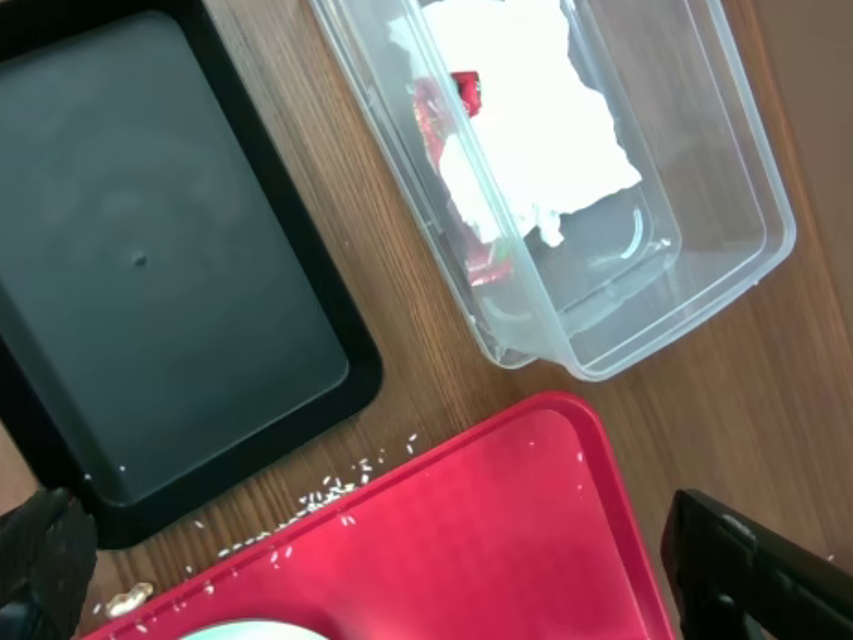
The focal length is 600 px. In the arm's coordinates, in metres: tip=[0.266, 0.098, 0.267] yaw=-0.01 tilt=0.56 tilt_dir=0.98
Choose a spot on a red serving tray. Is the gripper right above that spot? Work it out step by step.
Red serving tray: pixel (485, 548)
Where the gripper would land: (226, 366)
Error right in the picture ~ 0.176 m
Error up in the picture ~ -0.132 m
Picture right, in the arm's axes = (cos(yaw), sin(yaw)) = (cos(-0.01), sin(-0.01)) = (1.000, -0.010)
Picture up, in the arm's axes = (-sin(yaw), cos(yaw)) = (0.010, 1.000)
Move = error right * picture right + error up * picture up = 0.176 * (1.000, -0.010) + (-0.132) * (0.010, 1.000) = (0.175, -0.134) m
Target = tip + move = (0.266, 0.098) + (0.175, -0.134) = (0.441, -0.036) m
Length of the move = sqrt(0.175**2 + (-0.134)**2) = 0.220 m
Lined up (within 0.02 m)? 0.220 >= 0.02, so no
